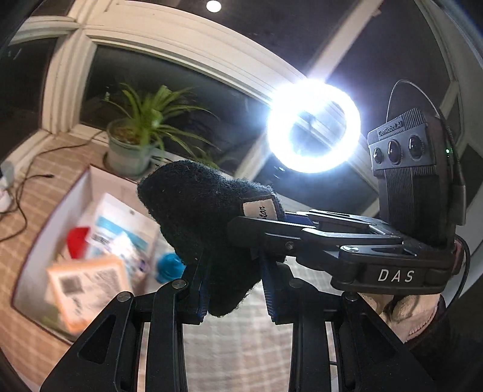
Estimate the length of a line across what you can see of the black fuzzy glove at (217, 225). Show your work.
Real size ≈ 8.1 cm
Edge pixels: (175, 251), (273, 191)
Size in the image = √((273 − 175)² + (251 − 191)²) = 115 px
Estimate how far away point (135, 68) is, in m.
0.381
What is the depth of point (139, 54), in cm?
35.4
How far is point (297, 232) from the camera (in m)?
0.098
